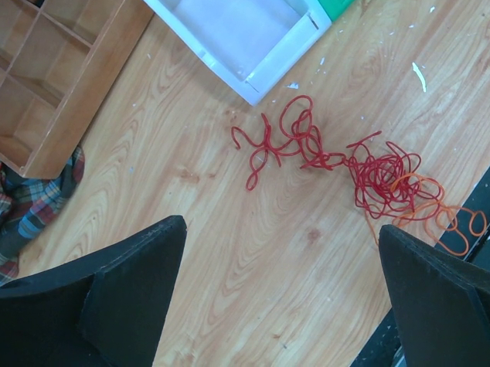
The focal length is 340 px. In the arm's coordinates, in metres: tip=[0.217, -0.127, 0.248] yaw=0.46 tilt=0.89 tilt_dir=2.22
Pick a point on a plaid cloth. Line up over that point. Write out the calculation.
Plaid cloth: pixel (5, 205)
Where the gripper would land: (330, 202)
Gap right in the image ≈ -0.402 m
Gap up in the image ≈ -0.013 m
Image right, in the arm's axes = (cos(yaw), sin(yaw)) = (cos(0.46), sin(0.46)) = (0.896, 0.444)
Image up, in the arm's axes = (-sin(yaw), cos(yaw)) = (-0.444, 0.896)
Move = gap right · image right + gap up · image up = -0.402 · (0.896, 0.444) + (-0.013) · (-0.444, 0.896) = (-0.354, -0.190) m
New position = tip + move = (0.217, -0.127) + (-0.354, -0.190) = (-0.137, -0.317) m
Length of the move = √((-0.354)² + (-0.190)²) = 0.402 m
Lined up already (within 0.02 m)? 0.402 ≥ 0.02, so no
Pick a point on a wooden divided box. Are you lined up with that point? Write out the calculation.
Wooden divided box: pixel (39, 57)
Where the gripper would land: (330, 202)
Gap right in the image ≈ -0.357 m
Gap up in the image ≈ 0.172 m
Image right, in the arm's axes = (cos(yaw), sin(yaw)) = (cos(0.46), sin(0.46)) = (0.896, 0.444)
Image up, in the arm's axes = (-sin(yaw), cos(yaw)) = (-0.444, 0.896)
Move = gap right · image right + gap up · image up = -0.357 · (0.896, 0.444) + 0.172 · (-0.444, 0.896) = (-0.396, -0.004) m
New position = tip + move = (0.217, -0.127) + (-0.396, -0.004) = (-0.179, -0.131) m
Length of the move = √((-0.396)² + (-0.004)²) = 0.396 m
Lined up (within 0.02 m)? 0.396 ≥ 0.02, so no
